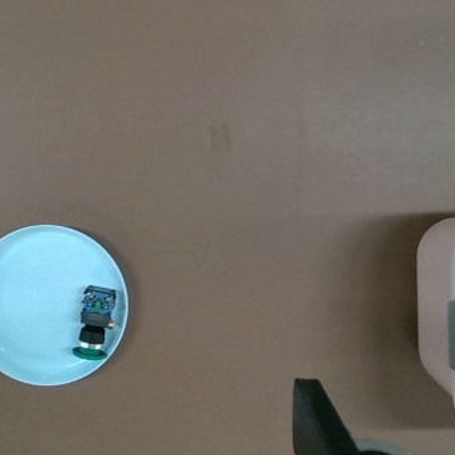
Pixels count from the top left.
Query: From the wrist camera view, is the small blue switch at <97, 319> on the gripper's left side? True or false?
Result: True
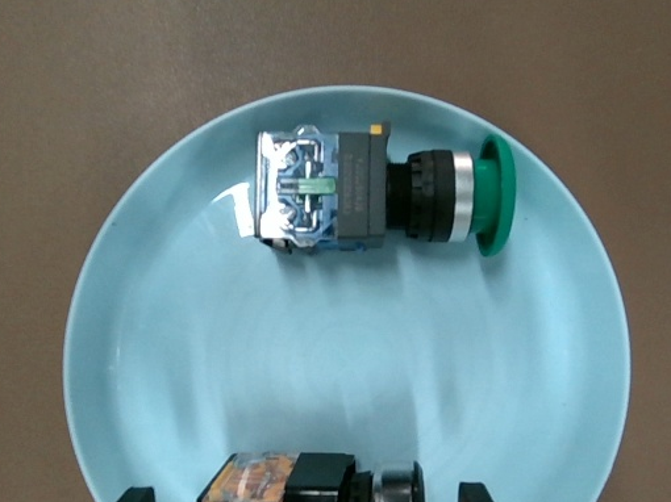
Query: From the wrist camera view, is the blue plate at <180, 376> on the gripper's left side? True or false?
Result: True
